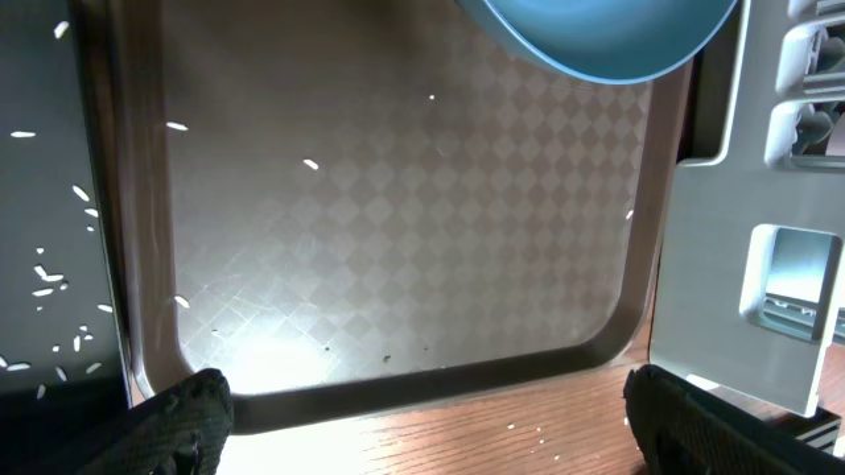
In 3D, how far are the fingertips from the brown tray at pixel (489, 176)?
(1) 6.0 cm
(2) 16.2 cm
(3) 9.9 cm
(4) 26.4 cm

(2) 16.2 cm

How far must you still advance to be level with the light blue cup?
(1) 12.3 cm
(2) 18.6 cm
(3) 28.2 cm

(2) 18.6 cm

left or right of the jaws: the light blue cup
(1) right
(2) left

(1) right

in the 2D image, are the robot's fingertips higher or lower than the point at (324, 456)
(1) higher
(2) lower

(1) higher

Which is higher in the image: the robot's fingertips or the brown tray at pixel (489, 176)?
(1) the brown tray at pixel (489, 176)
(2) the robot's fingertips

(1) the brown tray at pixel (489, 176)

